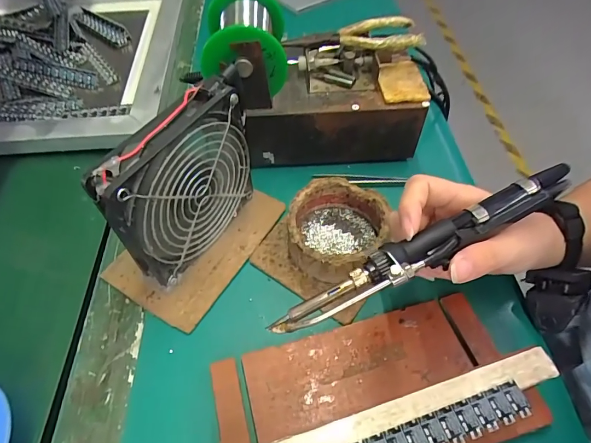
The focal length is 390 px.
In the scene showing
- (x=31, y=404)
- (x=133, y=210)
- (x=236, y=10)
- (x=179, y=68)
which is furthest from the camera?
(x=179, y=68)

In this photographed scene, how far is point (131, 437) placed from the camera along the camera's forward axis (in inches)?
10.06

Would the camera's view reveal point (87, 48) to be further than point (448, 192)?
Yes

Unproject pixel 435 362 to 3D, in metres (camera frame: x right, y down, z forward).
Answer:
(0.099, 0.100, 0.273)

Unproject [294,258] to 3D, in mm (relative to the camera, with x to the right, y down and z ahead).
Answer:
(-1, 31, 328)

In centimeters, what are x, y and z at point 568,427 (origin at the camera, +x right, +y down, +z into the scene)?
(18.0, 13.6, 25.4)

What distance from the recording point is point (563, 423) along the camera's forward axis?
256 mm

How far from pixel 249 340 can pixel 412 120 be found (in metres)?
0.243

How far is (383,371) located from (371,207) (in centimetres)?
13.5

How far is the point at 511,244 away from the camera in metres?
0.235

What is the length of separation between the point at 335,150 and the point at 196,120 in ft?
0.543

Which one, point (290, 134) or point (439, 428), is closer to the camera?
point (439, 428)

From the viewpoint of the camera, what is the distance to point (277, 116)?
1.129 ft

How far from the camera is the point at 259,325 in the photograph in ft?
0.973

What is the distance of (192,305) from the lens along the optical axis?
30.4 centimetres

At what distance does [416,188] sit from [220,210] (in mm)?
163

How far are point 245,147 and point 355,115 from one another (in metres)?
0.109

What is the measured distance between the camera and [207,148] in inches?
10.71

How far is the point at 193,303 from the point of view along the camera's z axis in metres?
0.305

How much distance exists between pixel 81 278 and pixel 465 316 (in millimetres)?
315

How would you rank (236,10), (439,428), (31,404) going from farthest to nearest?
1. (236,10)
2. (31,404)
3. (439,428)

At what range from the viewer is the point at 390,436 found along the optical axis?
0.217m

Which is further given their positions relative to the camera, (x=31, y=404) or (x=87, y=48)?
(x=87, y=48)
